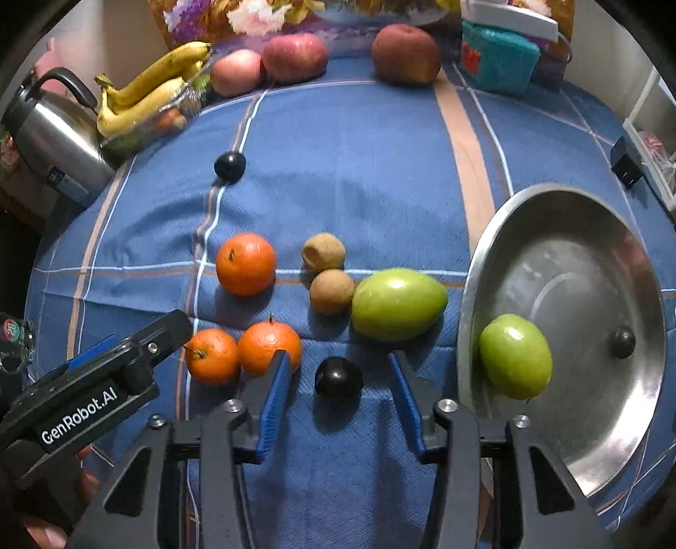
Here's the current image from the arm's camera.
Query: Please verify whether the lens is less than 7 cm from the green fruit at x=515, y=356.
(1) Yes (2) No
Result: 2
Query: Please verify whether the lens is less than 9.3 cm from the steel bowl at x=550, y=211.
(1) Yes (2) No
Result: 2
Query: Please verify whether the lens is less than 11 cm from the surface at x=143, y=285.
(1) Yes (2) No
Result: 2
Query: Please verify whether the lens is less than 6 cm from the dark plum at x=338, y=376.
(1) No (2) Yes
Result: 1
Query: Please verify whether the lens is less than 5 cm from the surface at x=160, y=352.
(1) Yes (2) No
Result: 2
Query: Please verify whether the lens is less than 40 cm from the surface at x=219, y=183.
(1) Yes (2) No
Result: 1
